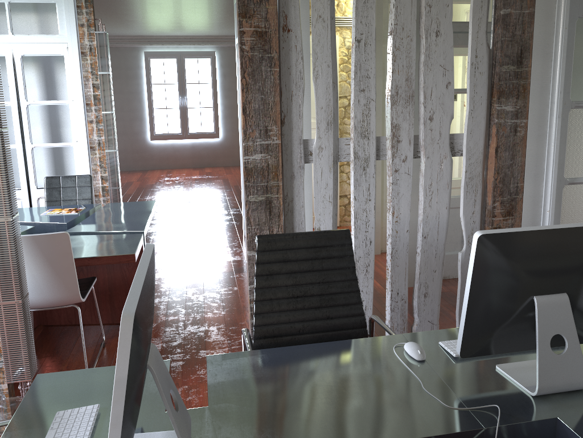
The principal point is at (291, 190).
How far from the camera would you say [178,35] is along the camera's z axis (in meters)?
11.1

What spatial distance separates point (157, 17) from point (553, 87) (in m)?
7.61

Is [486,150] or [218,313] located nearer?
[486,150]

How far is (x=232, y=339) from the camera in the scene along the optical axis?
340 cm

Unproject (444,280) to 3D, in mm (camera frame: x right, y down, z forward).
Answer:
(1339, 780, 4399)

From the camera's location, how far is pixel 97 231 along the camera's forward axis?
3.70 m

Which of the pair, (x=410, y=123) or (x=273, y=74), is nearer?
(x=273, y=74)

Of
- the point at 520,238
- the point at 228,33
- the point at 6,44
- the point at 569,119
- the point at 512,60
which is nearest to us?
the point at 520,238

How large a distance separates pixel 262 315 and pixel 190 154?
1016 centimetres

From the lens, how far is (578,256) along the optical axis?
4.78ft

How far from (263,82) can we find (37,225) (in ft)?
8.85

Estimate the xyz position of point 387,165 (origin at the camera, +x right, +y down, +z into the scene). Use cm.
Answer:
(48, -13, 254)

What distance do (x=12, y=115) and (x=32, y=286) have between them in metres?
3.35

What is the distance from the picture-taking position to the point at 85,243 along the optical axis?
339 centimetres

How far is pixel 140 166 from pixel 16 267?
9.76 meters

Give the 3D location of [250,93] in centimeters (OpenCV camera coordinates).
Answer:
(-19, -44, 230)

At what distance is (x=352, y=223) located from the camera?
256cm

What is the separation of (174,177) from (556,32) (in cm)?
889

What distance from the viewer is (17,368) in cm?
240

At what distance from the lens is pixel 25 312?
2386 millimetres

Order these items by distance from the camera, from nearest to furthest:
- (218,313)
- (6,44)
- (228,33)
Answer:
(218,313)
(6,44)
(228,33)

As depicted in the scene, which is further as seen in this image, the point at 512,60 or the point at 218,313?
the point at 218,313

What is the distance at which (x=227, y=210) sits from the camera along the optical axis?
7.32m
